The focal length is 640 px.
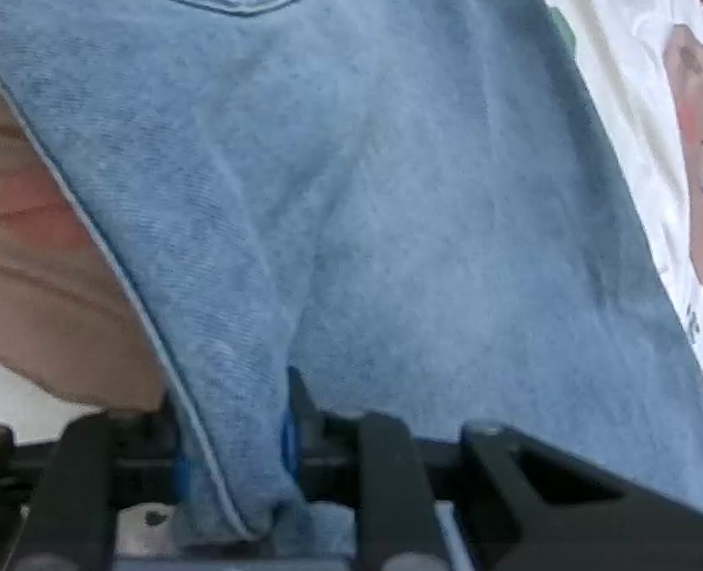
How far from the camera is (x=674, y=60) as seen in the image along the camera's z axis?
410 mm

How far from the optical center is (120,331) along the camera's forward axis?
19.0 cm

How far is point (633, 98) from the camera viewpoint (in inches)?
14.53

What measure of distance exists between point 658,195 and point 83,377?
34.9cm

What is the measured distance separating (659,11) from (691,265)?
0.19 m

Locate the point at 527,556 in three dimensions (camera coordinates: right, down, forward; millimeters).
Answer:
(20, 30, 65)

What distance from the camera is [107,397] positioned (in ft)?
0.61

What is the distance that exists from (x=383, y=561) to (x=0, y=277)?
157mm

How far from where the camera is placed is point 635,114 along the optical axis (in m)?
0.37

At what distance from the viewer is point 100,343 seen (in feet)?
0.61

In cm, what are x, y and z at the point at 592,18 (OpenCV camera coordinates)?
(16.1, -16.4, 36.0)

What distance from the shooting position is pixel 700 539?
6.3 cm

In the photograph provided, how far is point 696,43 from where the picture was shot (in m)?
0.44

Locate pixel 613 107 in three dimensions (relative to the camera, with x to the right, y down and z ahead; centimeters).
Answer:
(16.3, -10.3, 35.4)

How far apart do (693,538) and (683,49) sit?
1.541ft

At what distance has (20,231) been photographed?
17.5 cm
